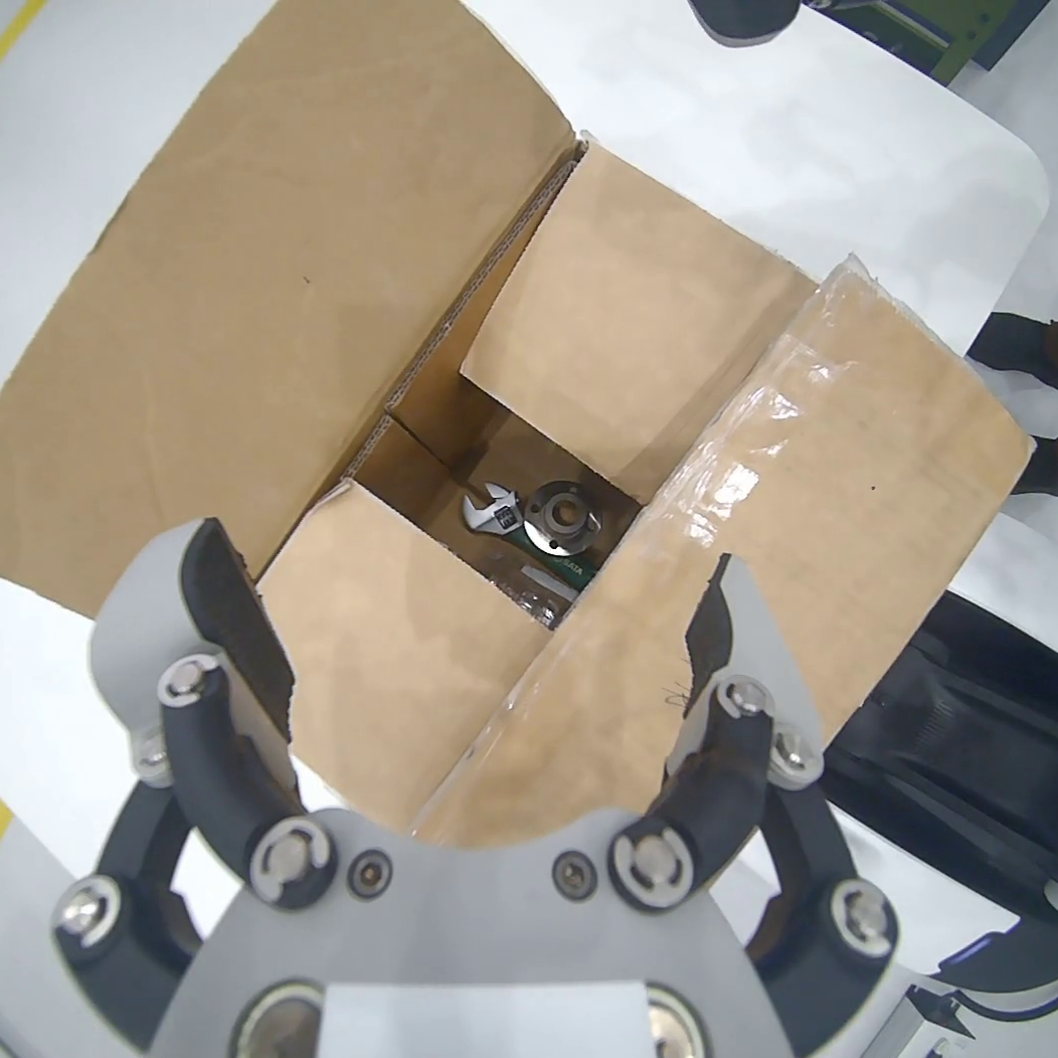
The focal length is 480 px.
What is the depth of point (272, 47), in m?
0.161
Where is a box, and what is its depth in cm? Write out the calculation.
Location: (371, 289)
Edges: (114, 218), (855, 705)
Span in pixels = √((855 - 114)² + (705 - 218)²) = 887 px
Actual span ≈ 34.3 cm
Depth = focal length × actual span / span in pixels = 480 × 34.3 / 887 = 18.6 cm
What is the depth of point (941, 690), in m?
0.594
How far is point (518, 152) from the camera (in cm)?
20.8
